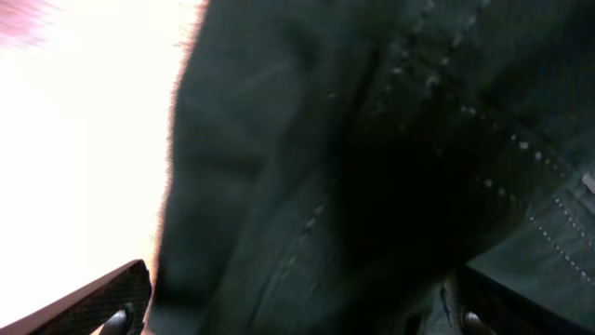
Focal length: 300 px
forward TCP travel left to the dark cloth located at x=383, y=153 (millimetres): 22
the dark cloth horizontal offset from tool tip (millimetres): right 29
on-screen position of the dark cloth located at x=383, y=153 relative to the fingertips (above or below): above
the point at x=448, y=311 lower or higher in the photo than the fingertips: lower
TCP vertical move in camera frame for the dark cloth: up
